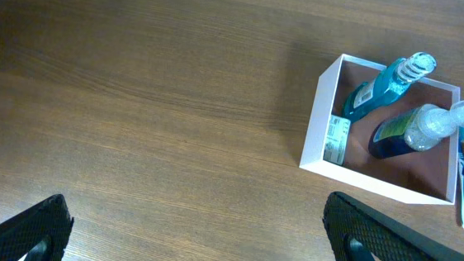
Say whether the teal bottle at pixel column 376, row 94 is less than 90 cm from the pincer tips. True or false? Answer: true
